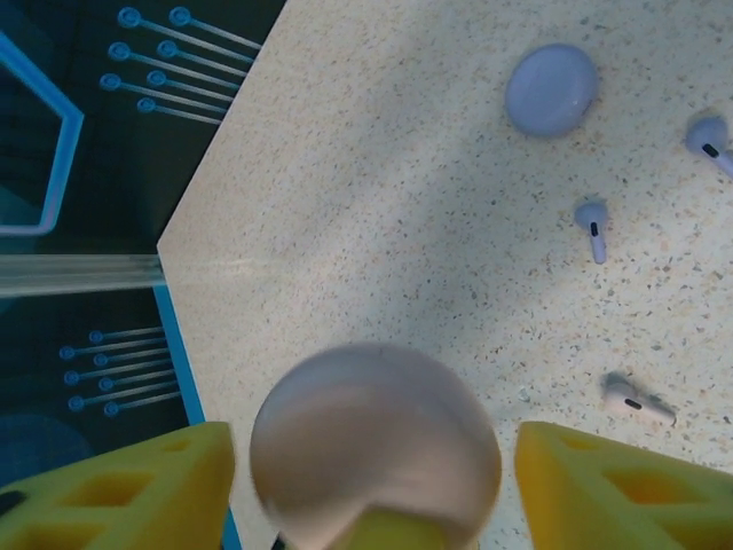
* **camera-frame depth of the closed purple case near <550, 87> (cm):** 24.1
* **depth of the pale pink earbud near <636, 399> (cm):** 22.6
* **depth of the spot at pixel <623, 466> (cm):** 7.0
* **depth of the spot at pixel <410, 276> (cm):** 34.3
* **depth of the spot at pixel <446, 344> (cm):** 32.2
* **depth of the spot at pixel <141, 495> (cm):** 6.4
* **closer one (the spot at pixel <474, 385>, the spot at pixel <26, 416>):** spot at pixel <474, 385>
